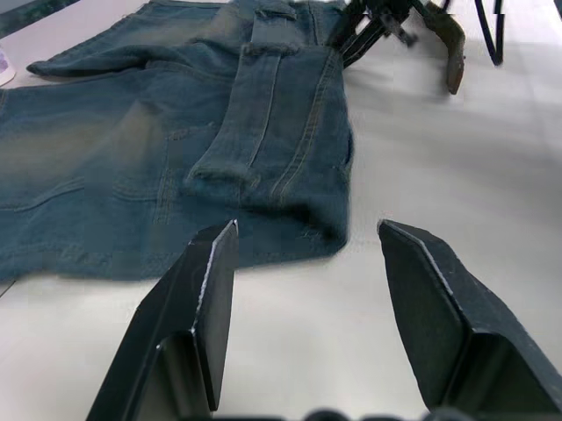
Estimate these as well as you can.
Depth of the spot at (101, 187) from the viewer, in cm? 27.5 cm
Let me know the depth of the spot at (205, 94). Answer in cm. 35.3 cm
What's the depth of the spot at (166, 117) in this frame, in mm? 327 mm
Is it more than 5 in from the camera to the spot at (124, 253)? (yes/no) Yes
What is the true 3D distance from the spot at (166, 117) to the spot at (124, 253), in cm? 15.2 cm
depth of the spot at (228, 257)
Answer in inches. 3.4 in
